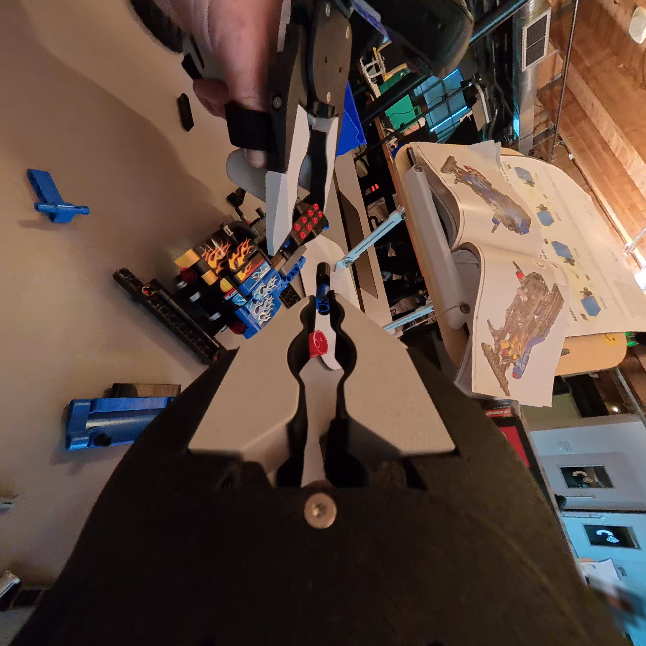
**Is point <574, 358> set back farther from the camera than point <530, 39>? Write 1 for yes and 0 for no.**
0

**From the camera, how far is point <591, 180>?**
roughly 4.696 m

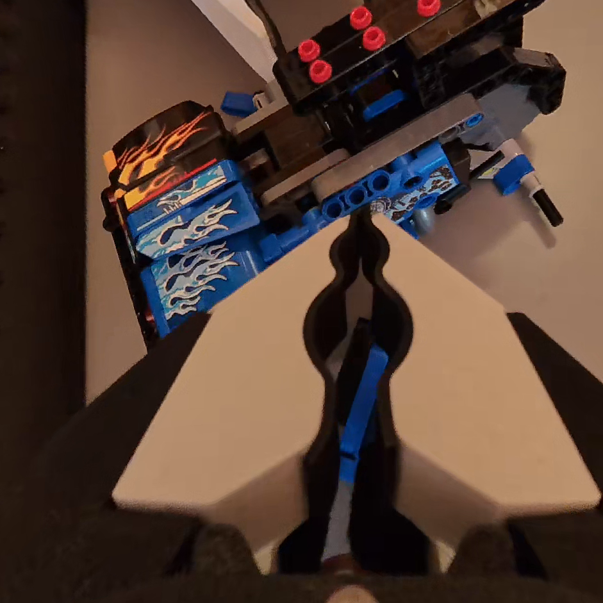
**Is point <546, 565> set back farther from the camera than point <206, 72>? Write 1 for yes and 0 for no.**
0

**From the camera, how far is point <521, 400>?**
roughly 0.075 m

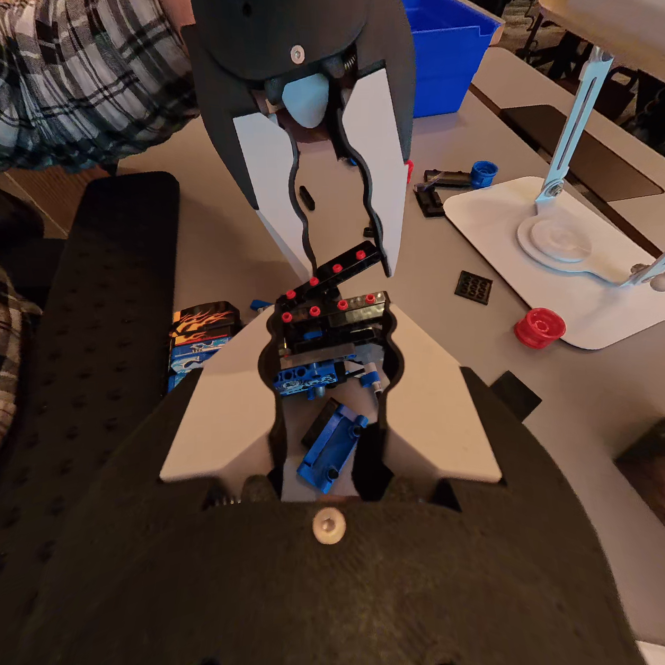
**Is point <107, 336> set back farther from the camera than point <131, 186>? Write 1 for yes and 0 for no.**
0

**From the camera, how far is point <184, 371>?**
roughly 0.164 m

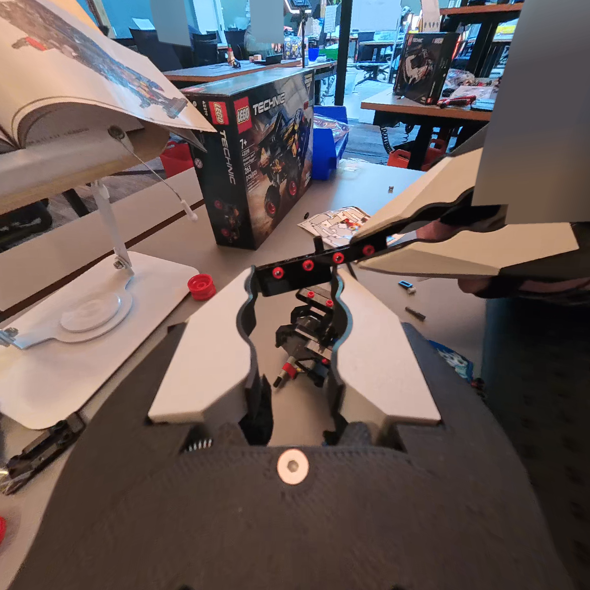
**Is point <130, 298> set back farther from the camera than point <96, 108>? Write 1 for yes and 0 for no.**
1

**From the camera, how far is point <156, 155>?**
roughly 0.256 m

